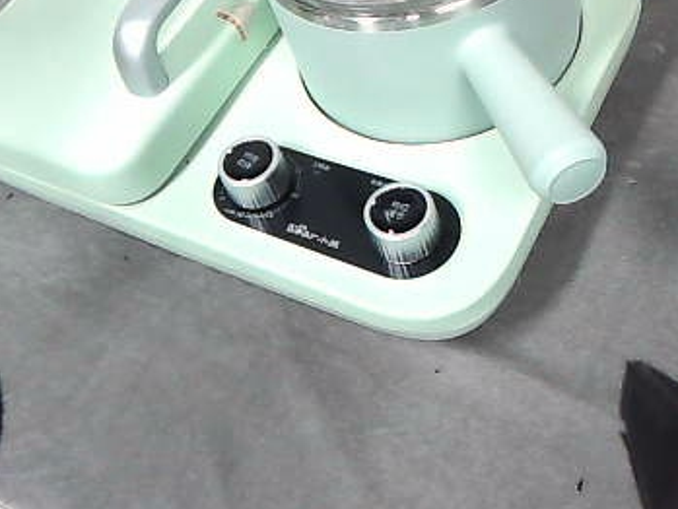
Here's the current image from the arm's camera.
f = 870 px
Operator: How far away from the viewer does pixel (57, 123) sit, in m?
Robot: 0.461 meters
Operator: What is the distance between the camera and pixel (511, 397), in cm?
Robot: 41.6 centimeters
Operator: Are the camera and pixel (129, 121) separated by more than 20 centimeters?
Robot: Yes
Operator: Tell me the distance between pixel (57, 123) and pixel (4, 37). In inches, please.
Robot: 3.5 inches
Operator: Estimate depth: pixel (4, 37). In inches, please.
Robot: 20.0 inches
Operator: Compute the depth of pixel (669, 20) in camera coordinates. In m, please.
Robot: 0.513 meters
